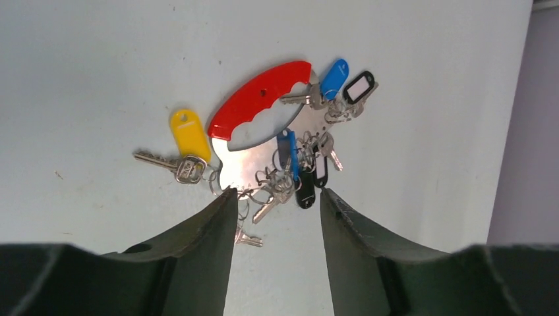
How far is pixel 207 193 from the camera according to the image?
242 millimetres

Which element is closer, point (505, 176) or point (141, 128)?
point (141, 128)

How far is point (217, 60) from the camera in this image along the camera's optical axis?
221mm

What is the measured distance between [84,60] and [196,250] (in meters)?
0.165

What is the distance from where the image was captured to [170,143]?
0.215 meters

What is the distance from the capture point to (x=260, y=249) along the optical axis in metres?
0.285

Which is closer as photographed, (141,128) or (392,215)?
(141,128)

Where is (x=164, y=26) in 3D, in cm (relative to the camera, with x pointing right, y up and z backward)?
(-8.1, 9.2, -19.6)

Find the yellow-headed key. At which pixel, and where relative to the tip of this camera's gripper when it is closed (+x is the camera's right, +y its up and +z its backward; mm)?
[190,135], offset (-69, 37, -71)

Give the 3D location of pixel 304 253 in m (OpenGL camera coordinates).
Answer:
(0.026, -0.107, -0.321)

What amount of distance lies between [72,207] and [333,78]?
0.794 feet

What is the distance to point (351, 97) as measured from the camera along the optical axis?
307mm

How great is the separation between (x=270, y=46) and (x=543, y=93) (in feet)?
2.016

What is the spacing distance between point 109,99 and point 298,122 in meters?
0.158

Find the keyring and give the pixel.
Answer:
(190, 170)

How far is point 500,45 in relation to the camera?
0.466 meters

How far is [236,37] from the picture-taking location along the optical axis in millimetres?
225

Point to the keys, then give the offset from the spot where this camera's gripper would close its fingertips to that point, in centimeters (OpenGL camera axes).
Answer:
(291, 178), offset (1.1, -0.1, -13.7)

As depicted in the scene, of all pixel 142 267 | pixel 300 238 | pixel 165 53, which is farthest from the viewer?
pixel 300 238

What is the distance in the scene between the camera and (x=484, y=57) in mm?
448
